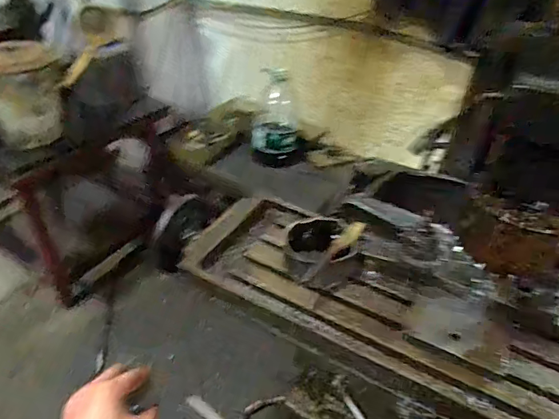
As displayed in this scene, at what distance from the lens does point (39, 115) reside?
4.189 feet

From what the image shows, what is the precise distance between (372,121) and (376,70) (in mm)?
199

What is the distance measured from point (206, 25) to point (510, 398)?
1993 mm

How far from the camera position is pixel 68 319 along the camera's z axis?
1734mm

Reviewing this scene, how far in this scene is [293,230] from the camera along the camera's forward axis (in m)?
0.674

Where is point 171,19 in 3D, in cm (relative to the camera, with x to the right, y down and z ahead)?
(-52.1, -92.3, 204.6)

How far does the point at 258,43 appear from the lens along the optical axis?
6.364 ft

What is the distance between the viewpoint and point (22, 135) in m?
1.303

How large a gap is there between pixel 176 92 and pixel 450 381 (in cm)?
205.8

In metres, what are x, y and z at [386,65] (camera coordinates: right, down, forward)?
(0.409, -0.551, 1.613)

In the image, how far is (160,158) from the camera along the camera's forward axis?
180.2 centimetres

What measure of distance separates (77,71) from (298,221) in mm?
995

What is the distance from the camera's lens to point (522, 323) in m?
0.592

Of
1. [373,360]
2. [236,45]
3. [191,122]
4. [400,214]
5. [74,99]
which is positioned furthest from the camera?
[236,45]

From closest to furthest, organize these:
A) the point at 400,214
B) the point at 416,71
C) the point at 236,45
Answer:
1. the point at 400,214
2. the point at 416,71
3. the point at 236,45

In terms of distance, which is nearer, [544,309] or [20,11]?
[544,309]

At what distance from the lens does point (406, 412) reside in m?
0.565

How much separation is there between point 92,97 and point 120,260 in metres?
0.744

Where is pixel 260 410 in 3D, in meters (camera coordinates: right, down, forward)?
(-0.060, 0.628, 1.318)

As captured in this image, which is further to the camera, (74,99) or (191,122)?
(191,122)

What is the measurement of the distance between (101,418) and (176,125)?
1471mm

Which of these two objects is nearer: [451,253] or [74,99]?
[451,253]

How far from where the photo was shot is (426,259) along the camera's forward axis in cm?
62.7
